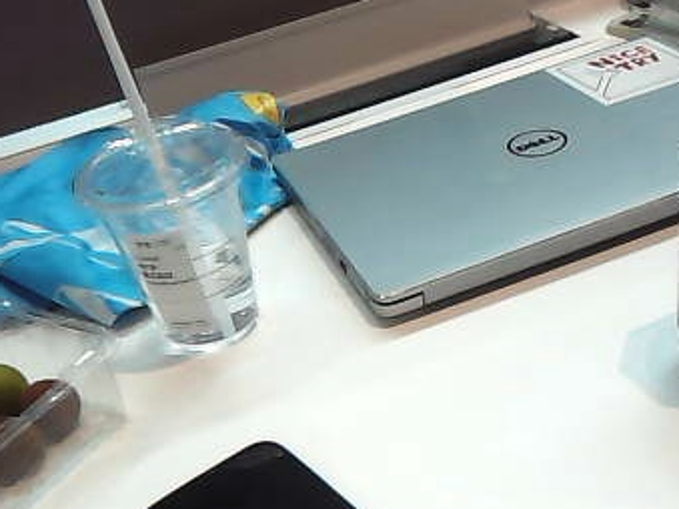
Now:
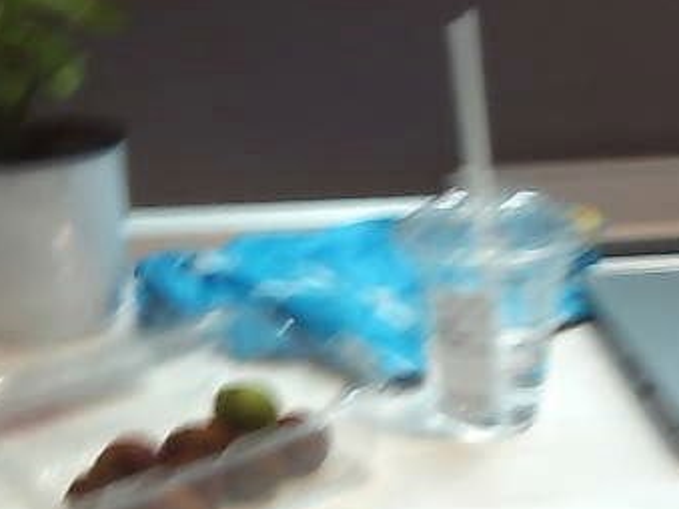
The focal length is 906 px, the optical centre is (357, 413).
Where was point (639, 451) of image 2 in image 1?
[345, 326]
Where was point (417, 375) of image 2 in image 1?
[144, 306]
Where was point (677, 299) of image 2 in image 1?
[357, 166]
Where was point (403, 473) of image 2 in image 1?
[152, 407]
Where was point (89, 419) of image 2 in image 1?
out of view
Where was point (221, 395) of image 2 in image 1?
out of view
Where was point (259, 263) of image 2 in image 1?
out of view
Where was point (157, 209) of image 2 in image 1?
out of view
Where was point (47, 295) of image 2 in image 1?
out of view
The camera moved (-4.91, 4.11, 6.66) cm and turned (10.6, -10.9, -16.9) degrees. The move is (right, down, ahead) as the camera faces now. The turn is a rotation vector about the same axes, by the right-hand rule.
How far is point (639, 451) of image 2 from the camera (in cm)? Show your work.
In image 1: (345, 326)
Lens distortion: small
Without the rotation = (345, 326) rotated by (-10.6, 10.9, 16.9) degrees = (519, 518)
Shift in x = 519 - 639 = -120 px
Pixels from centre = 519 - 357 = 162 px
Depth = (focal length * move right - pixels from centre * move ahead) / shift = (906 * (-4.91) - 162 * 6.66) / (-120) = (-4448.46 - 1078.92) / (-120) = -5527.38 / (-120) = 46.1 cm
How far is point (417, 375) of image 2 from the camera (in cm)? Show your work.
In image 1: (144, 306)
Lens distortion: small
Without the rotation = (144, 306) rotated by (-10.6, 10.9, 16.9) degrees = (334, 442)
Shift in x = 334 - 417 = -83 px
Pixels from centre = 334 - 357 = -23 px
Depth = (focal length * move right - pixels from centre * move ahead) / shift = (906 * (-4.91) - (-23) * 6.66) / (-83) = (-4448.46 - (-153.18)) / (-83) = -4295.28 / (-83) = 51.8 cm
